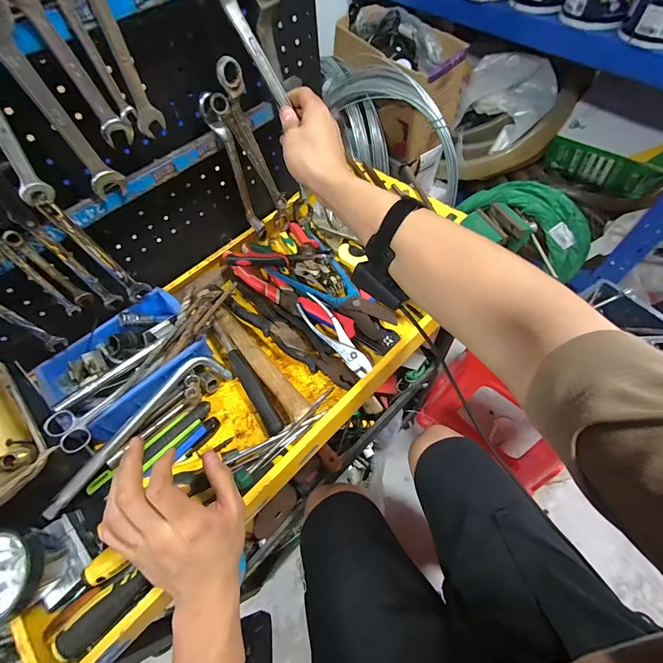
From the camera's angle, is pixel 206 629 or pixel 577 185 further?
pixel 577 185

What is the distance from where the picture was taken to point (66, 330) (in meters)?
0.465

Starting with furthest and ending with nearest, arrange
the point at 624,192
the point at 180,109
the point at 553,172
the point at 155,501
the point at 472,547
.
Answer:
the point at 553,172 > the point at 624,192 > the point at 472,547 > the point at 180,109 > the point at 155,501

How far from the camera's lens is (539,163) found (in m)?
1.245

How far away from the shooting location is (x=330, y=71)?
1.076 metres

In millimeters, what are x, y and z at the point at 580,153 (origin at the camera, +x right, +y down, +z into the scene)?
(815, -582, 1124)

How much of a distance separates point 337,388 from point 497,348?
0.255 m

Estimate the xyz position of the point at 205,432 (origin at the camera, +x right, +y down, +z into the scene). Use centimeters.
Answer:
(-16.4, 13.1, 44.8)

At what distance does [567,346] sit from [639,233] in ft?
3.755

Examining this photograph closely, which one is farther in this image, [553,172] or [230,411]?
[553,172]

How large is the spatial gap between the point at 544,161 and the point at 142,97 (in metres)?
1.346

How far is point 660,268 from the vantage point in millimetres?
1536

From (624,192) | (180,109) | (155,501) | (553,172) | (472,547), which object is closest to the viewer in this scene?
(155,501)

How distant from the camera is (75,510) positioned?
411mm

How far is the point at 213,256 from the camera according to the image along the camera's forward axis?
58.3 centimetres

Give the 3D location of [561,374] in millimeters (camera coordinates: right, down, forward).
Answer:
(156, 29, 233)

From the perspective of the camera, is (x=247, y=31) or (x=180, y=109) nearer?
(x=247, y=31)

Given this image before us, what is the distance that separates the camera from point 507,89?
41.58 inches

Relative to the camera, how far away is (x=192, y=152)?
1.425ft

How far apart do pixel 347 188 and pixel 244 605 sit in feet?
3.684

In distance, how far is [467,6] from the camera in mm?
1067

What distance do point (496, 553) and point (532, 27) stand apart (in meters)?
1.305

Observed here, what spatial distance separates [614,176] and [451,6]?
757mm
